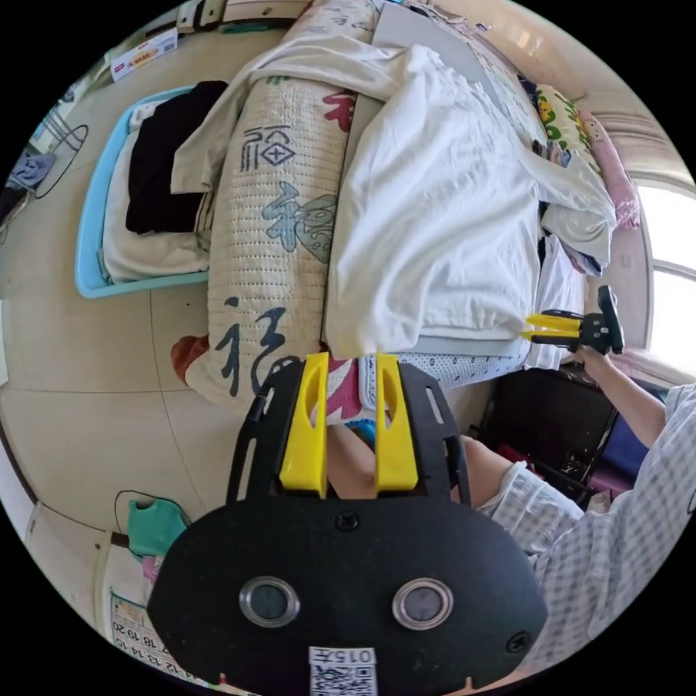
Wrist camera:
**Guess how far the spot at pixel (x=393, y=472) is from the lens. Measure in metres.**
Depth: 0.061m.

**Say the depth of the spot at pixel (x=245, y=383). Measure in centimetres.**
I'd say 19.6cm.

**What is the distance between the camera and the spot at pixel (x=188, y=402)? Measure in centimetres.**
Roughly 55.7cm from the viewpoint.

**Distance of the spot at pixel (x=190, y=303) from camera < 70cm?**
yes

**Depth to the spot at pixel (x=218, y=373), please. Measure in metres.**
Close to 0.201m.

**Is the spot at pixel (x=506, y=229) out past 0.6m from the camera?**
no

